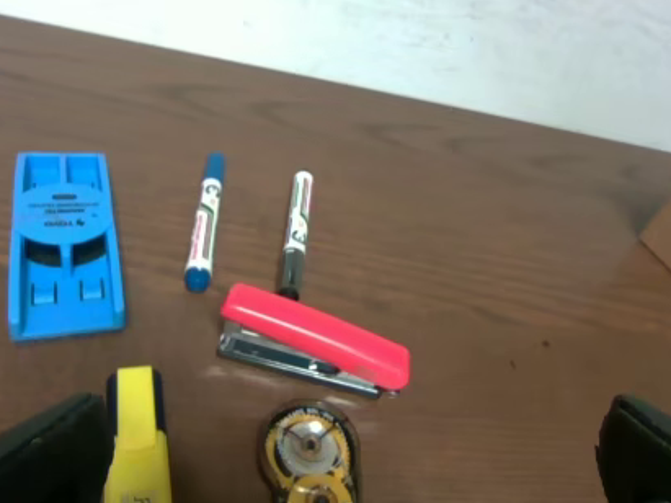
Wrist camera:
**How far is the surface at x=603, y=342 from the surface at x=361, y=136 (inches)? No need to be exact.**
roughly 11 inches

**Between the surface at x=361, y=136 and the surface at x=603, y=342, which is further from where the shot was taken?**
My answer is the surface at x=361, y=136.

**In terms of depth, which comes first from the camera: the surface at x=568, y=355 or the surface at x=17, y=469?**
The surface at x=17, y=469 is closer.

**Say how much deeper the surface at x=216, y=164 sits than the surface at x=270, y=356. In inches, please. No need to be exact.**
Around 5 inches deeper.

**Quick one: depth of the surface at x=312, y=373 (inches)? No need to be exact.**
The camera is 11 inches from the surface at x=312, y=373.

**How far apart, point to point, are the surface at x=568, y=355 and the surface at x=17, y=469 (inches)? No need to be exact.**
About 14 inches apart.

